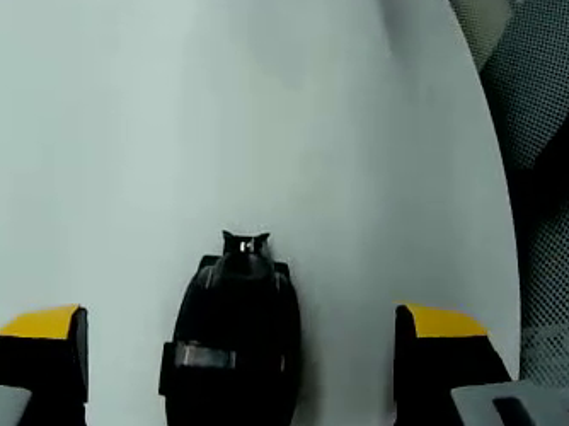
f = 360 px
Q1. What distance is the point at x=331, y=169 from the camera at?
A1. About 23 centimetres from the camera.

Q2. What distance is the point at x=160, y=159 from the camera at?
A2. About 21 centimetres from the camera.

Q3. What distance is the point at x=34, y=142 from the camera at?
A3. About 21 centimetres from the camera.

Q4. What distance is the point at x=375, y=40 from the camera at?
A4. About 26 centimetres from the camera.

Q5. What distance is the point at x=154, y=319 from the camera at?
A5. About 19 centimetres from the camera.

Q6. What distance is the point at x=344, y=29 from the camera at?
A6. About 26 centimetres from the camera.

